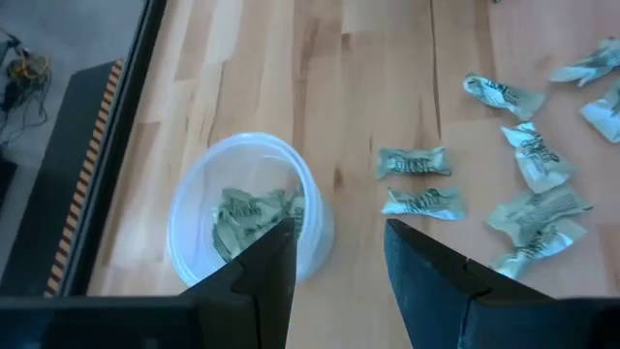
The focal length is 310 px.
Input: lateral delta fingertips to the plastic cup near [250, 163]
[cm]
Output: Maybe 5.5 centimetres left.
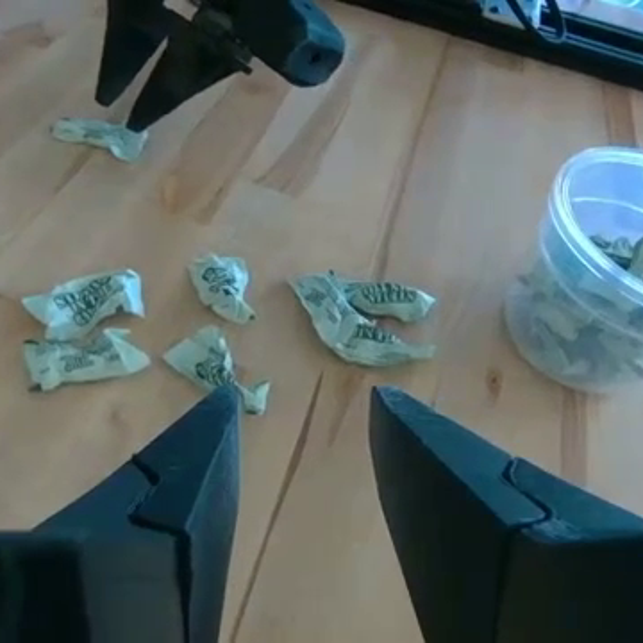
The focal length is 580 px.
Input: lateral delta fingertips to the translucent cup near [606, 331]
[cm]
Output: Maybe 14.0 centimetres right.
